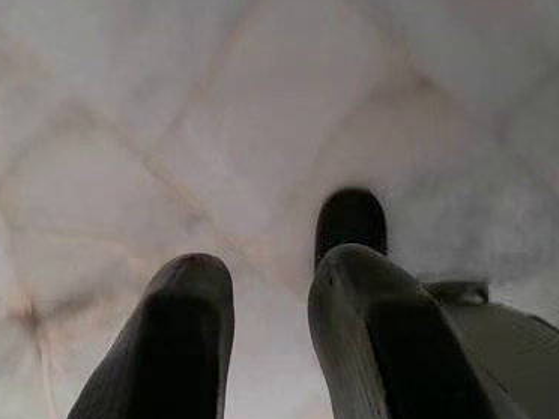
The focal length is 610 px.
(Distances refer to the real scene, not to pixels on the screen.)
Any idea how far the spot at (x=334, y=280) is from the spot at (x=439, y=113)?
60.9 cm.
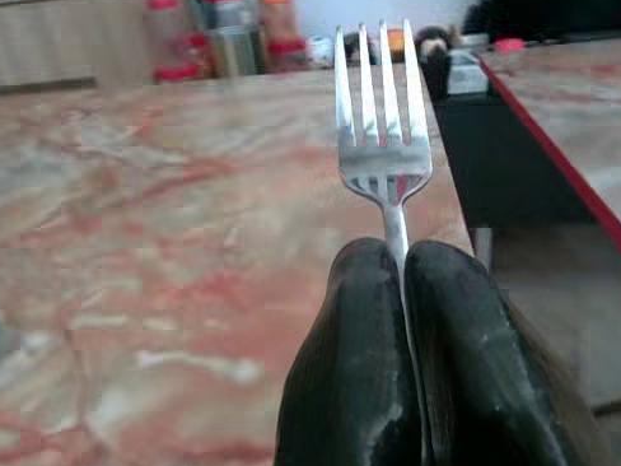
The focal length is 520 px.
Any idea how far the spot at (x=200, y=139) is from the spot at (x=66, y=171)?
14.4 cm.
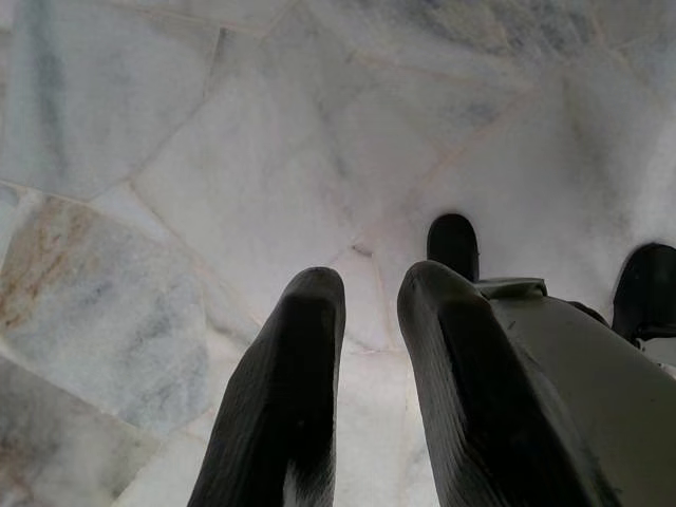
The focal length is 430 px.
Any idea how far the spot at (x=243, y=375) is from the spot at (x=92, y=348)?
82.2 cm.
